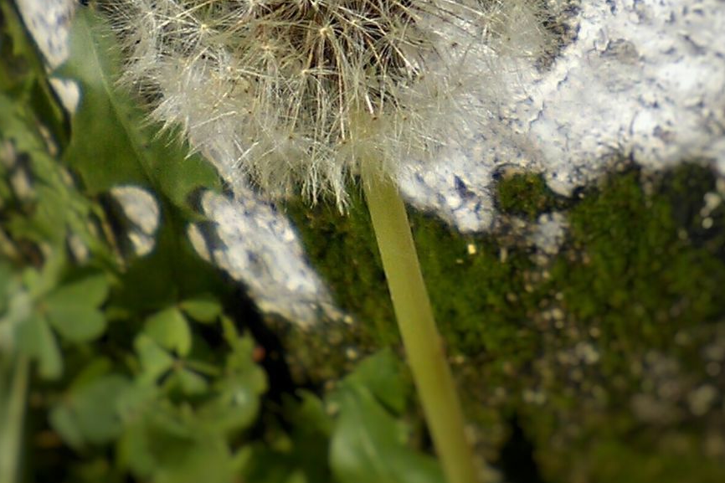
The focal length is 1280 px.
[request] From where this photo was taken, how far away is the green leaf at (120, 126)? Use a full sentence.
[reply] The z-distance from the camera to the green leaf at (120, 126) is 6 in.
